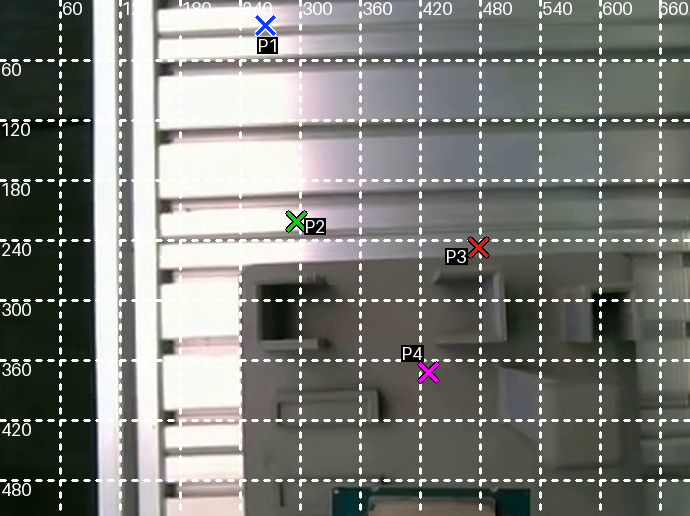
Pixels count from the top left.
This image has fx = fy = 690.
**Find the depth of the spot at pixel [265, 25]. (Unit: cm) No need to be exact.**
Approximately 41 centimeters

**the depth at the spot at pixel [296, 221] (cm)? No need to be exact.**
Approximately 40 centimeters

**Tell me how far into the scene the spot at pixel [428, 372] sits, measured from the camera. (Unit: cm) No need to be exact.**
Approximately 37 centimeters

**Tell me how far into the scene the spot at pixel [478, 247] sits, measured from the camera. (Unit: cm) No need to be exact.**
Approximately 39 centimeters

